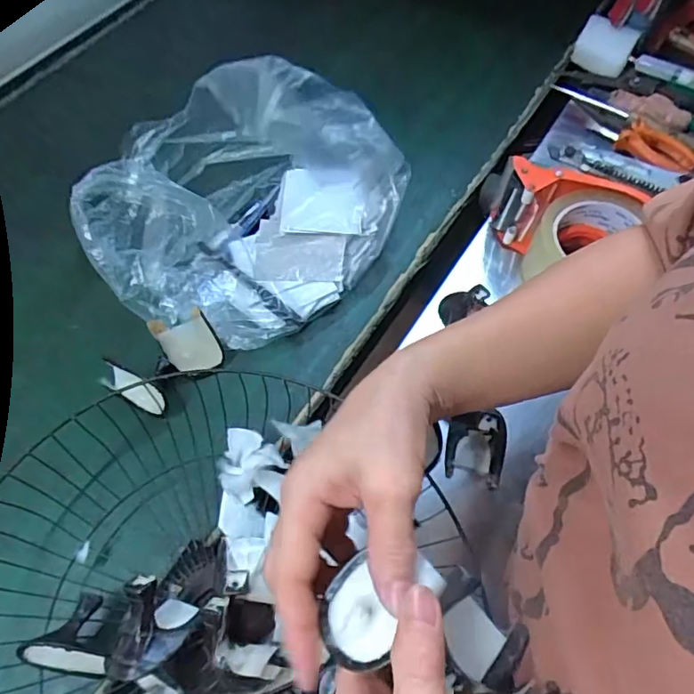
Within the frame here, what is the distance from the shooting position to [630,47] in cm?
68.9

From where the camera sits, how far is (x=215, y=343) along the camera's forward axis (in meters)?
0.491

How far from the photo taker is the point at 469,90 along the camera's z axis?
84.4cm

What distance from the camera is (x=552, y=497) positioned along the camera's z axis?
0.985ft

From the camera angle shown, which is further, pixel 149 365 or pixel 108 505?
pixel 149 365

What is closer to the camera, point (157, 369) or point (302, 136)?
point (157, 369)

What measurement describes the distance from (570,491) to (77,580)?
0.351 metres

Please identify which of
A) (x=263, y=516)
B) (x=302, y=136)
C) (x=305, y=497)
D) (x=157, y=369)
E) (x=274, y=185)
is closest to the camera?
(x=305, y=497)

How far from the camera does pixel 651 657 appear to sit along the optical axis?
165mm

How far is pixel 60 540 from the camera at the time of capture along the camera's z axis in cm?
40.9

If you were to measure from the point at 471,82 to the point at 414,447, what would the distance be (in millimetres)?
745

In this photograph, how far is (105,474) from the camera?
43.1cm

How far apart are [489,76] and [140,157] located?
0.573 meters

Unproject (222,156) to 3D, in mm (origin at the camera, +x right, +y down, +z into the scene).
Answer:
(-133, -204, 583)

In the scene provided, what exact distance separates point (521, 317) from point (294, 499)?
16.7cm

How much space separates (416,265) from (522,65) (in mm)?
490

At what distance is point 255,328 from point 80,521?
8.41 inches

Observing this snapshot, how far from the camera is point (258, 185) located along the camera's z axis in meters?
0.626

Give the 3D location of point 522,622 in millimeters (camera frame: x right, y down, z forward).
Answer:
(94, 147, 290)

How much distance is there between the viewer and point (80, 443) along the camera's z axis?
427 millimetres

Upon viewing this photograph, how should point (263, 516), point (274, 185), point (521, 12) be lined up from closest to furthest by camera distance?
point (263, 516) < point (274, 185) < point (521, 12)

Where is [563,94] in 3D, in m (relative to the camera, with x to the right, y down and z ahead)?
(0.275, -0.320, 0.691)

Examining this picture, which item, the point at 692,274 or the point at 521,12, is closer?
the point at 692,274
